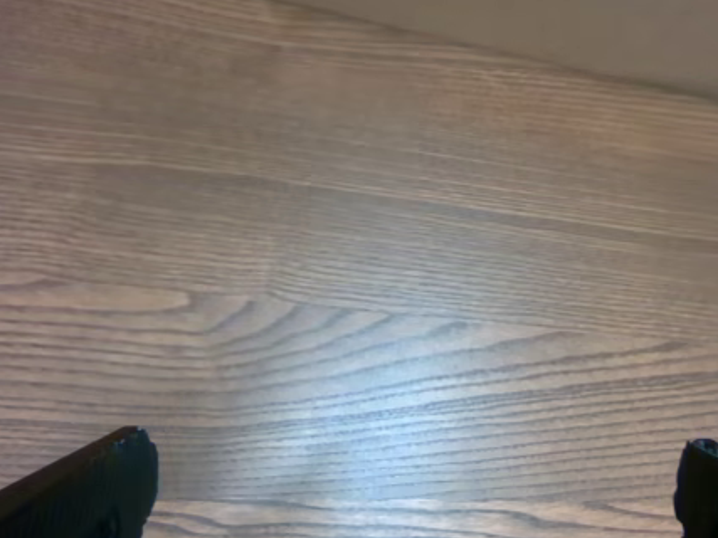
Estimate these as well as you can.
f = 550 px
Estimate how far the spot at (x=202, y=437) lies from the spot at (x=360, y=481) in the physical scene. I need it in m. Roughly 0.098 meters
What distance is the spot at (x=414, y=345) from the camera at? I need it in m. Roughly 0.375 meters
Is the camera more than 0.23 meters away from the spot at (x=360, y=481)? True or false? True
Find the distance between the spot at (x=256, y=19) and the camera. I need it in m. Roughly 0.447 meters
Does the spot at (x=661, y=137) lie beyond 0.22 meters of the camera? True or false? True
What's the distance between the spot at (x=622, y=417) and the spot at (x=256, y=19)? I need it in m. Roughly 0.420 meters
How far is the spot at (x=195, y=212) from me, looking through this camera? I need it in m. Roughly 0.383 meters
